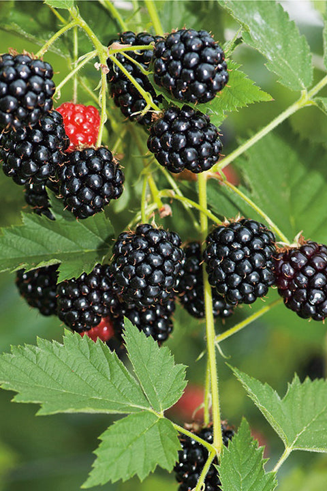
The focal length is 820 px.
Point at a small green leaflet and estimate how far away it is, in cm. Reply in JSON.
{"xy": [134, 449], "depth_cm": 23.3}
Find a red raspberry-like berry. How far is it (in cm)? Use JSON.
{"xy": [80, 124], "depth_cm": 26.7}
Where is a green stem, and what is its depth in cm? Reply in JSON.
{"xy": [210, 323], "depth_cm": 27.2}
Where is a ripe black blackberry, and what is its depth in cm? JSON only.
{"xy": [125, 85], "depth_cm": 25.9}
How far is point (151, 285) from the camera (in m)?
0.26
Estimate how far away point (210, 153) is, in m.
0.25
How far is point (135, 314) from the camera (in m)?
0.28
